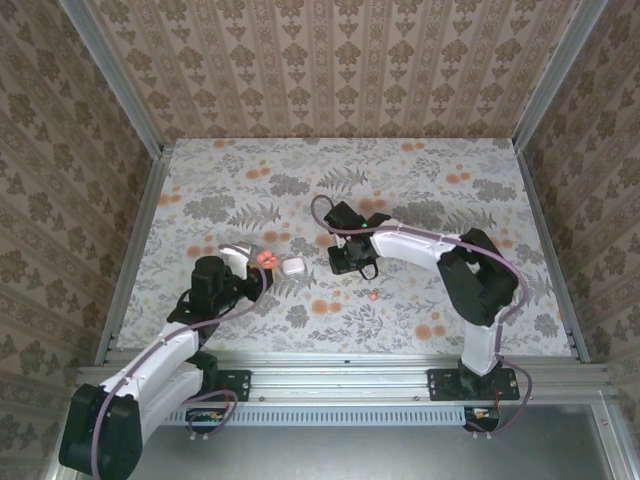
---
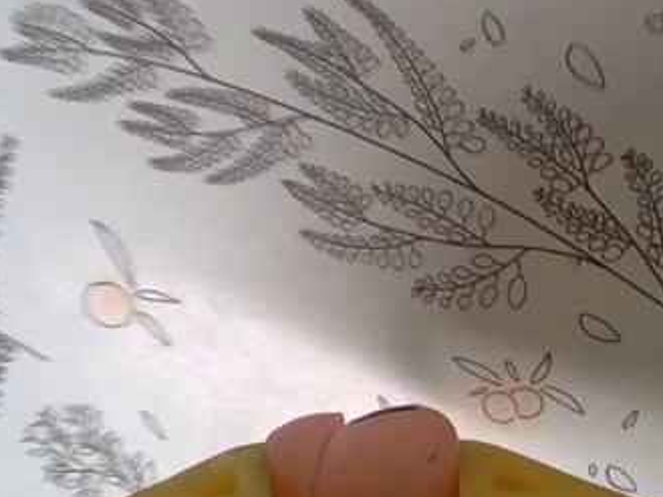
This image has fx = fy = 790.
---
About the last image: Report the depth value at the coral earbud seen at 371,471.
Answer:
About 8.0 centimetres
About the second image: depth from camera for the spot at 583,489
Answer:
About 7.9 centimetres
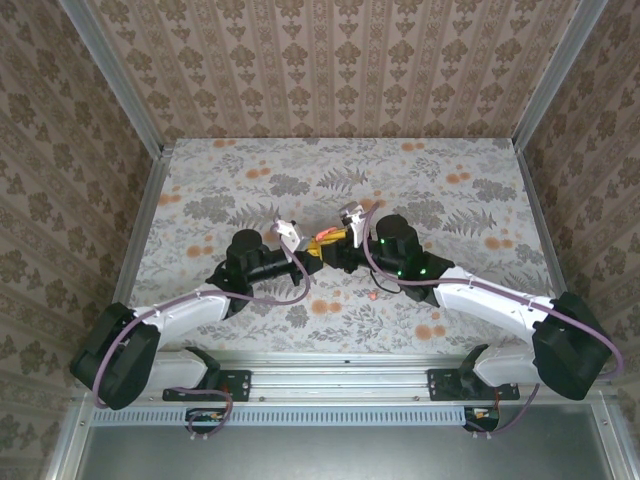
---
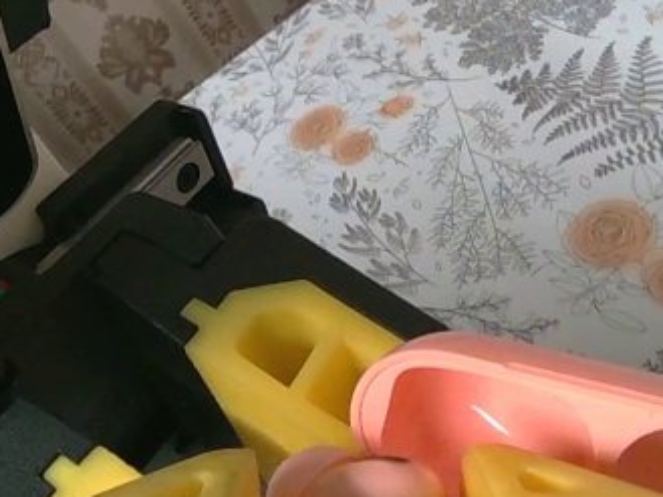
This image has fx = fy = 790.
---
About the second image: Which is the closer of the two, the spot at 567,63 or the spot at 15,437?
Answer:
The spot at 567,63
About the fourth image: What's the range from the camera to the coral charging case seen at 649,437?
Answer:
About 8.7 centimetres
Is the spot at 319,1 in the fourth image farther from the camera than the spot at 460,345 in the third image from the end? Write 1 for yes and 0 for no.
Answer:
1
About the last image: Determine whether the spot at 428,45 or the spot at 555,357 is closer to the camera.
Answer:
The spot at 555,357
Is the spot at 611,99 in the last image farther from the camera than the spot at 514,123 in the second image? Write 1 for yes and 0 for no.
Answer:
1
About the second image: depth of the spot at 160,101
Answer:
About 11.7 centimetres
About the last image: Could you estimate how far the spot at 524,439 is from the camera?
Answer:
About 9.4 centimetres
